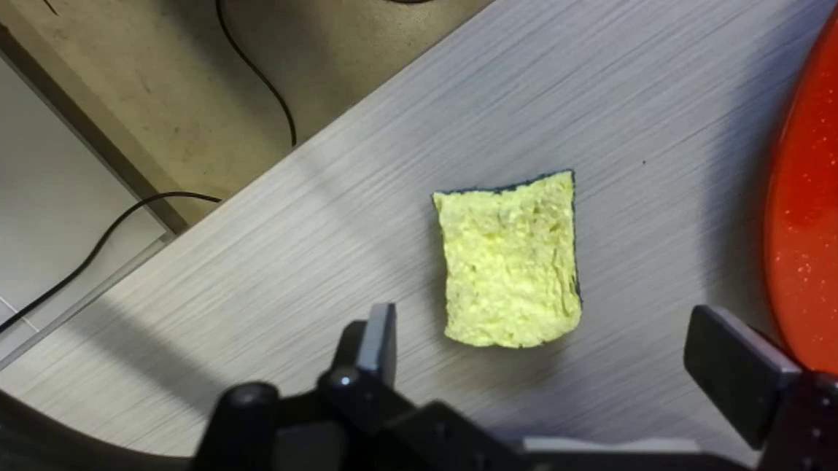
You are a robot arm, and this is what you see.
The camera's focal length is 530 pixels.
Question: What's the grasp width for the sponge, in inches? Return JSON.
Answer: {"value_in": 1.9}

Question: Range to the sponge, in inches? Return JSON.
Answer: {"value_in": 7.9}

